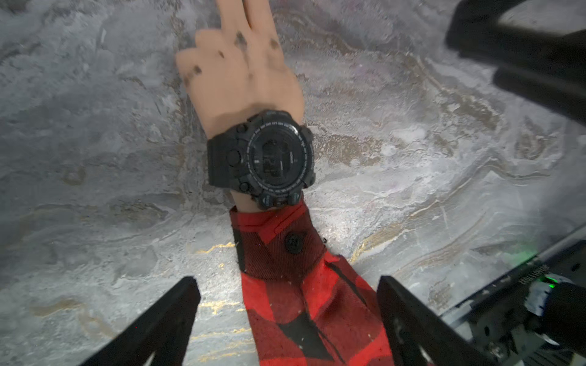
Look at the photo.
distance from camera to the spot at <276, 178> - 0.121m
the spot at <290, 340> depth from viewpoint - 0.124m
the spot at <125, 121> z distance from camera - 0.158m
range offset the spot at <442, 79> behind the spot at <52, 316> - 0.065m
